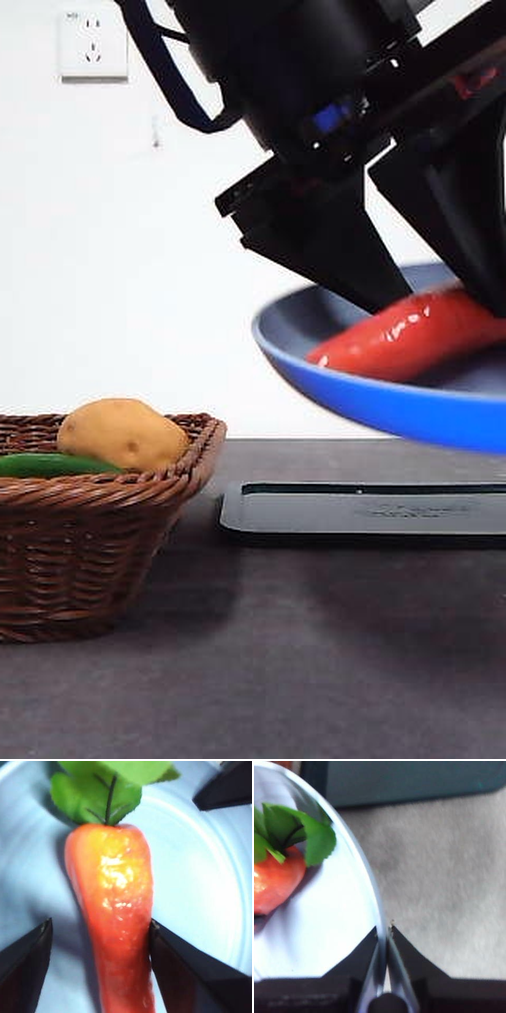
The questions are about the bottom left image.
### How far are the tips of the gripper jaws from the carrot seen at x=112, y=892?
25 millimeters

